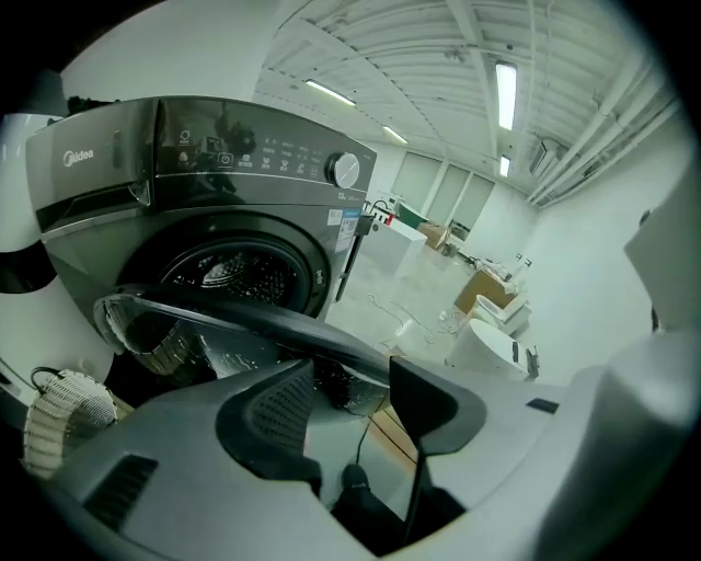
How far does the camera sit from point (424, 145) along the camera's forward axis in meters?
4.478

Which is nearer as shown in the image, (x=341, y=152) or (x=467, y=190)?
(x=341, y=152)

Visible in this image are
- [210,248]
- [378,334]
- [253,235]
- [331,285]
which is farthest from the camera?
[378,334]

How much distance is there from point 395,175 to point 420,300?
5.853 m

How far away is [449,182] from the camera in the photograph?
4860mm

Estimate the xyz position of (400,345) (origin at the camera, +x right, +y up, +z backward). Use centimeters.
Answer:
(48.1, -63.0, -144.7)

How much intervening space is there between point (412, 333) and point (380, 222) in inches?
64.93

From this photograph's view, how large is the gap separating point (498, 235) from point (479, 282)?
3986 millimetres

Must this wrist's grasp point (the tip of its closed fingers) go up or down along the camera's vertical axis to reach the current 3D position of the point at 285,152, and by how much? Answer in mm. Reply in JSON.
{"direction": "up", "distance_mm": 237}

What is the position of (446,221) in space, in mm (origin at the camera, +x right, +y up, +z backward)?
(3522, 2046, -5318)

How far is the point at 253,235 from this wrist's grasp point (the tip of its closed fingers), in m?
0.255

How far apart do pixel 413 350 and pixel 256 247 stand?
158.6 cm

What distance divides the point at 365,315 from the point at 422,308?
876mm

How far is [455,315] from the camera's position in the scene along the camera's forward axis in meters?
2.126

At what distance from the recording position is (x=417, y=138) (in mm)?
4182

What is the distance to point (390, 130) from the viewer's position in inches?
150.11

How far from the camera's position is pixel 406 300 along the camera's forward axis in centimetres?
205.3

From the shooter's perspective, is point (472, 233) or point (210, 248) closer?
point (210, 248)

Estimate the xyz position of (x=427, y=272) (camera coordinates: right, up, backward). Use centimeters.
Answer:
(152.7, 11.8, -302.7)

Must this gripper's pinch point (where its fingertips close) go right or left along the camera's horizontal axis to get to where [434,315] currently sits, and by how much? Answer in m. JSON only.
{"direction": "right", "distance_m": 1.102}

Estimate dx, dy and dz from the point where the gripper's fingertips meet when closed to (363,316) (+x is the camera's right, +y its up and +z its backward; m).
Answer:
(0.134, -0.323, -1.508)

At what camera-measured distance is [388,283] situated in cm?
224.9

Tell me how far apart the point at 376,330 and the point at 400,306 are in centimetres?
57.1

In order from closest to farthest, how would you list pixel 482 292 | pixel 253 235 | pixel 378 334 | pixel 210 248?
pixel 210 248
pixel 253 235
pixel 378 334
pixel 482 292

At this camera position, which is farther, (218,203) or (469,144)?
(469,144)

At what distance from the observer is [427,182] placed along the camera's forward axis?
533.4cm

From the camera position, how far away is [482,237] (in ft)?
15.050
